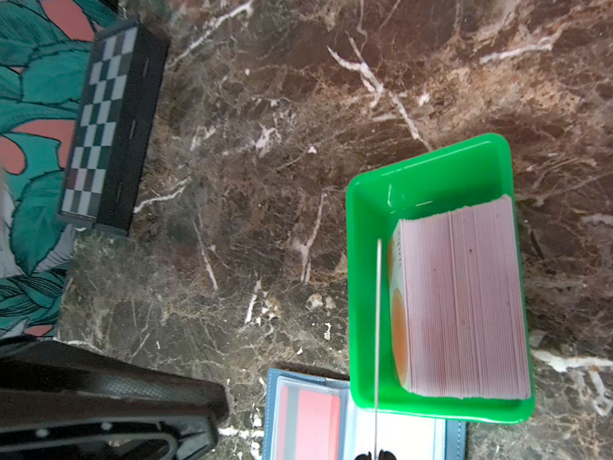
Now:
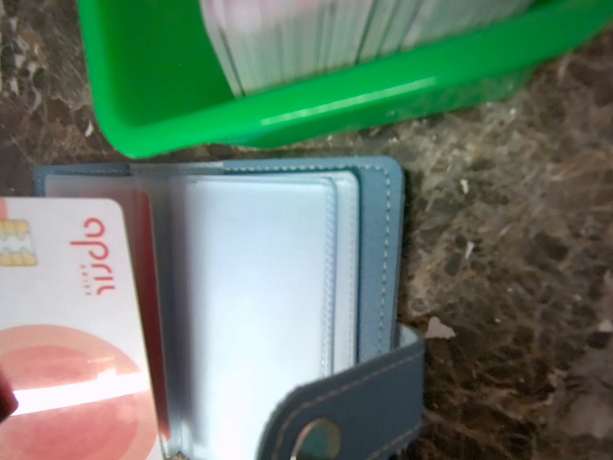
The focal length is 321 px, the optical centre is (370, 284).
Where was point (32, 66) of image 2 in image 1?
[271, 314]
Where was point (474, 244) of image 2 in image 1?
[499, 446]
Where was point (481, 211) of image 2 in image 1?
[502, 432]
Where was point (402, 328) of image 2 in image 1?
out of view
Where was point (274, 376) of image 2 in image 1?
out of view
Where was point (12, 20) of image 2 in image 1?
[264, 292]
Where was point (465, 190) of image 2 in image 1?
hidden
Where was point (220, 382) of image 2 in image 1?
out of view
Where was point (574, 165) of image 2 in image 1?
[540, 419]
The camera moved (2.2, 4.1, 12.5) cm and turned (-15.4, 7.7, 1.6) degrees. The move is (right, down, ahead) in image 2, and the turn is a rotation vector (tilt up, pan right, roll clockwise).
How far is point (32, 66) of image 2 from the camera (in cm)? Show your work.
Match in image 1: (271, 314)
Lens distortion: small, but non-square pixels can throw off triangulation
Estimated depth: about 13.7 cm
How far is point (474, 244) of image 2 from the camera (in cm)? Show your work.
Match in image 1: (499, 446)
Lens distortion: small, but non-square pixels can throw off triangulation
Estimated depth: about 8.3 cm
